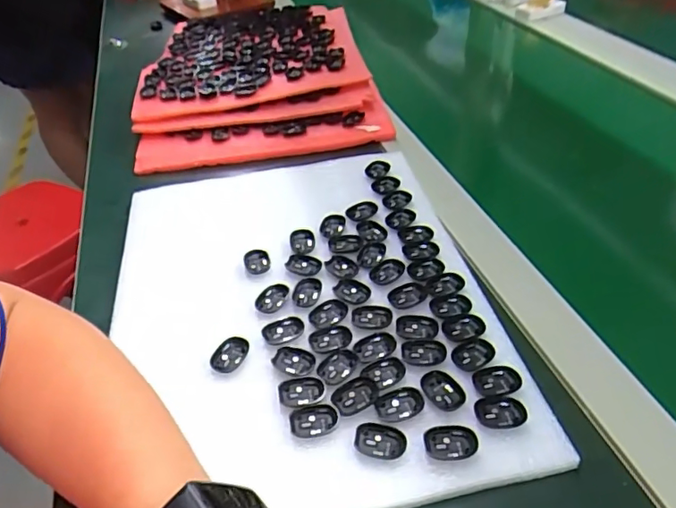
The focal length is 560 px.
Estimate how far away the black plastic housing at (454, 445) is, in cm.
29.9
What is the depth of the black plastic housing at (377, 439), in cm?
30.3
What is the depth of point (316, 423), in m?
0.313
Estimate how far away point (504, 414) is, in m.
0.311
